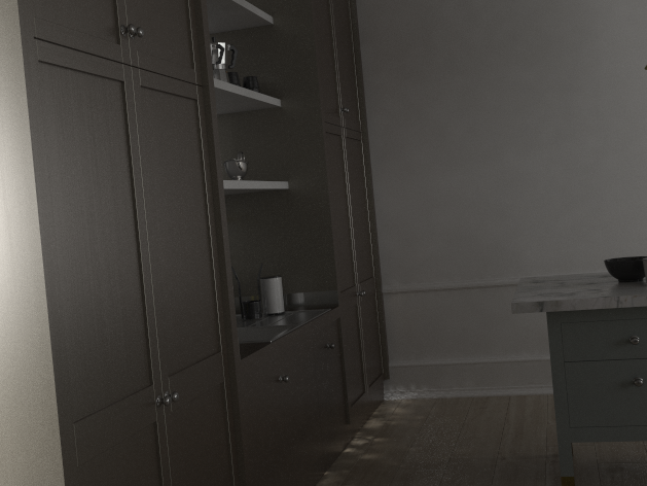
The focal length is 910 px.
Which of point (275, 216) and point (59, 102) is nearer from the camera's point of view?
point (59, 102)

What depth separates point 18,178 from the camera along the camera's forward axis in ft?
5.80

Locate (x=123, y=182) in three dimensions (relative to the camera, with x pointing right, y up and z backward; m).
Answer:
(-0.48, 0.15, -2.19)

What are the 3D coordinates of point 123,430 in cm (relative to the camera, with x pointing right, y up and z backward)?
(-46, -43, -208)

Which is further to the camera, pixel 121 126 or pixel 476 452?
pixel 476 452

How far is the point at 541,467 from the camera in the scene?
361cm

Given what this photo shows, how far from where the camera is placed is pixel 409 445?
4.11 metres

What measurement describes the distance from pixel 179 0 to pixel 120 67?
1.67ft

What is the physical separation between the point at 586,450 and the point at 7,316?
2.72m

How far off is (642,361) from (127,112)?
186 cm

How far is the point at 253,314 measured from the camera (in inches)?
151

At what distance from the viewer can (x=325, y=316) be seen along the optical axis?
12.6 feet

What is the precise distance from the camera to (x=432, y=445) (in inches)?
160

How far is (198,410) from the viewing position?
2.53m

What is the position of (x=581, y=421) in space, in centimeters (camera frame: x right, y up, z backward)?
(86, -59, -308)

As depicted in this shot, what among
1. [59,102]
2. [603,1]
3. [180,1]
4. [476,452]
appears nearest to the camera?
[59,102]

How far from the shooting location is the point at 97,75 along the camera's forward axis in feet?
6.88

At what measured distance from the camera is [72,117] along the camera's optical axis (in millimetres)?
1979

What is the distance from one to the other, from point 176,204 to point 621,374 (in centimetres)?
158

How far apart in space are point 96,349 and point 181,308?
1.60ft

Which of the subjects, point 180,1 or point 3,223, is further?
point 180,1

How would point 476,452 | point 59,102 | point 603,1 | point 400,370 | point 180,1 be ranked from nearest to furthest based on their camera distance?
point 59,102 → point 180,1 → point 476,452 → point 603,1 → point 400,370

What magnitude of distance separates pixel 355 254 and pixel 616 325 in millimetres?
1778
